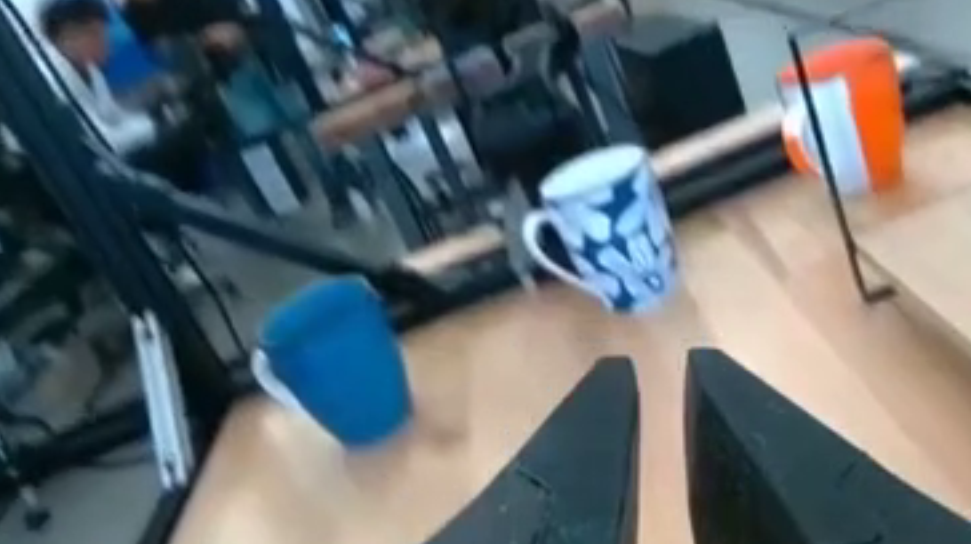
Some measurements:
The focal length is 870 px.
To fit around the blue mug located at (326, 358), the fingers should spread 10 cm.
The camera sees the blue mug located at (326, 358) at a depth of 59 cm.
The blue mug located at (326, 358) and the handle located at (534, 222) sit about 17 cm from each other.
